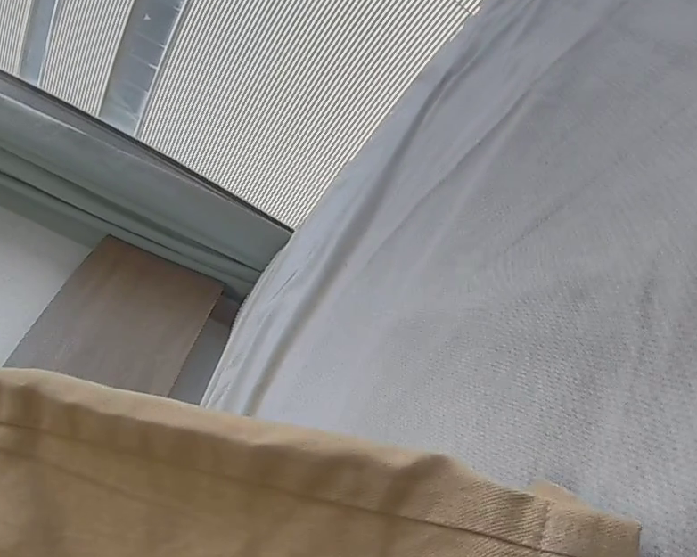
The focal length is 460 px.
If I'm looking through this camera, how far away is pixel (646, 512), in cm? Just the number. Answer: 8.4
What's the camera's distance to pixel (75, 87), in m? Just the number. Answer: 1.223
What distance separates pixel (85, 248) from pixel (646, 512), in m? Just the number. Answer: 1.548
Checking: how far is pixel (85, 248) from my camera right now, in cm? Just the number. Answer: 134.8
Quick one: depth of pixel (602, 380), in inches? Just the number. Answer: 4.8
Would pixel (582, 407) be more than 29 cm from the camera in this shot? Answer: nope
